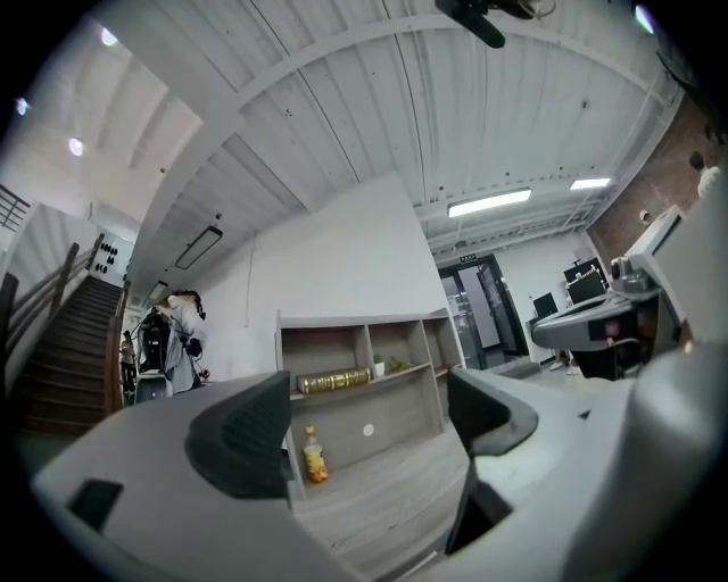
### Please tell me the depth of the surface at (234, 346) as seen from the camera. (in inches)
63.1

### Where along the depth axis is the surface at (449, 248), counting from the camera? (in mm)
3164

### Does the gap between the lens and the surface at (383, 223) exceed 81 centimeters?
yes

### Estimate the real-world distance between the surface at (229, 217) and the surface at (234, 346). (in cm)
158.3

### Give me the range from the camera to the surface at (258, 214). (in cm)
184.8

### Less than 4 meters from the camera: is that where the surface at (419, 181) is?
yes

